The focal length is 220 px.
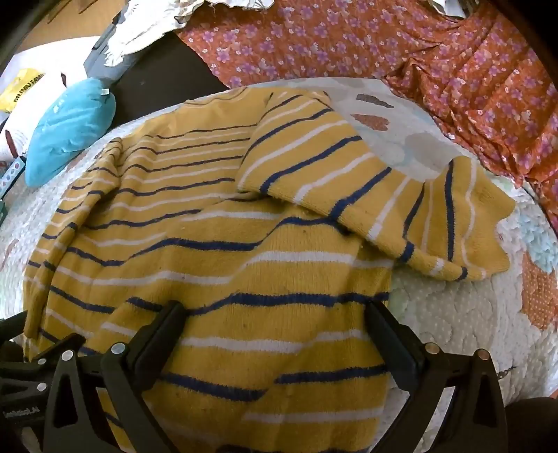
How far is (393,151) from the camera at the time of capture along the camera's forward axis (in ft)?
0.660

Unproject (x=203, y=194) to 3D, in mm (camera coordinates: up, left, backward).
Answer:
(36, 57, -161)

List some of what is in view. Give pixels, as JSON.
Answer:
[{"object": "orange floral cloth", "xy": [401, 52]}, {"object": "mat", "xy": [453, 313]}]

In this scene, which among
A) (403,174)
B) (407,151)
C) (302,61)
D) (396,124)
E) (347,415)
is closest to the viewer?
(347,415)

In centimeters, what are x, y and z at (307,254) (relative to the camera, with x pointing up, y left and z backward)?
(-0.7, -1.4, -9.5)

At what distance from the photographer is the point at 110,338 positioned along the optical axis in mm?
77

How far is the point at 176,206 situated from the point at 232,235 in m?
0.070

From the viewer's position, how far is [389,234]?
9.8 cm

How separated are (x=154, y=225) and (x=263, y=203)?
0.282ft

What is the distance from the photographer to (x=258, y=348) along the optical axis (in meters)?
0.073

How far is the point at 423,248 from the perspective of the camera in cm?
11.1

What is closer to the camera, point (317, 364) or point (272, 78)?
point (317, 364)

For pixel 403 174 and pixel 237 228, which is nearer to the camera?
pixel 237 228

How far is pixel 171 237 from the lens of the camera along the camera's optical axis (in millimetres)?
117

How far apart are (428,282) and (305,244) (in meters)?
0.082

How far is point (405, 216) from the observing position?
136 millimetres

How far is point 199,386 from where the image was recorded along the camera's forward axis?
0.064 meters

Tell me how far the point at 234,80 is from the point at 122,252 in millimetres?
515
